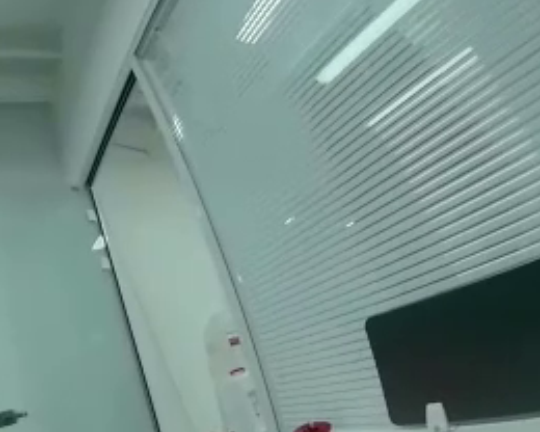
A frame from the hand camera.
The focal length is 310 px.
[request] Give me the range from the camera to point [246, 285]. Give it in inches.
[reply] 38.8 in.
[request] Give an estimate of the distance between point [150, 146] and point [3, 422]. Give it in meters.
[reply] 2.663 m.
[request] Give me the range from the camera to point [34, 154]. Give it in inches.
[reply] 71.2 in.
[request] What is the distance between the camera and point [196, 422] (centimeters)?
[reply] 174.3 cm.
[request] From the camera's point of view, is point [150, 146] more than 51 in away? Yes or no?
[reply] Yes.
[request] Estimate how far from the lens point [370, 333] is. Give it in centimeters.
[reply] 67.6 cm.
